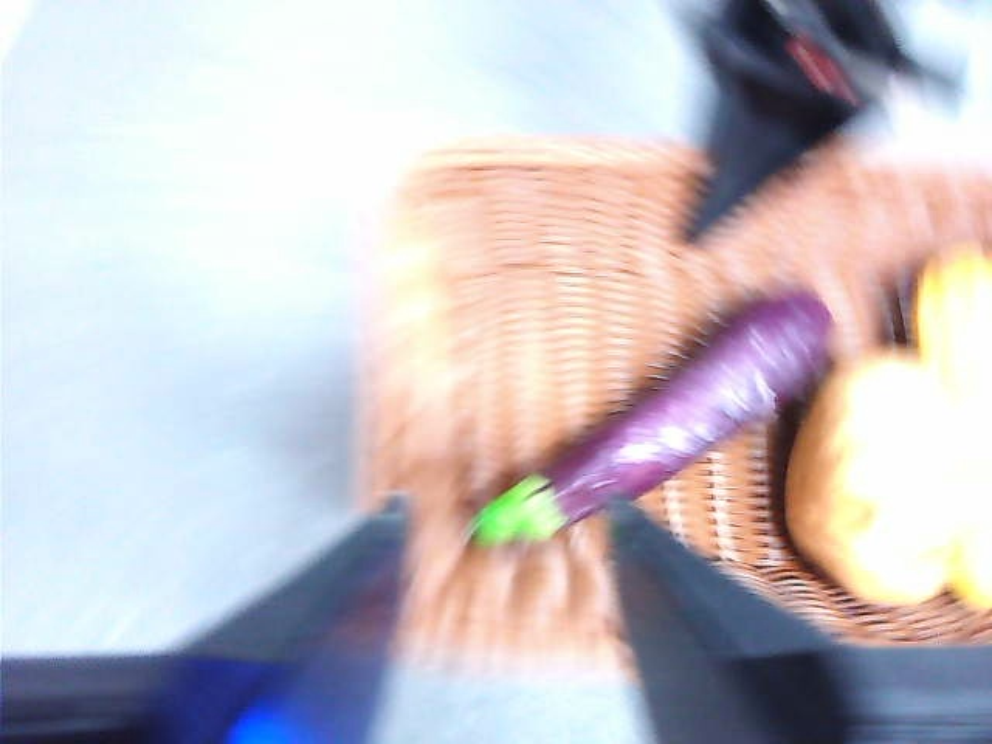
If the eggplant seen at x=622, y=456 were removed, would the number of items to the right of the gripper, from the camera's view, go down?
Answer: yes
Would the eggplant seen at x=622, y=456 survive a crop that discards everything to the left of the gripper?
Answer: yes
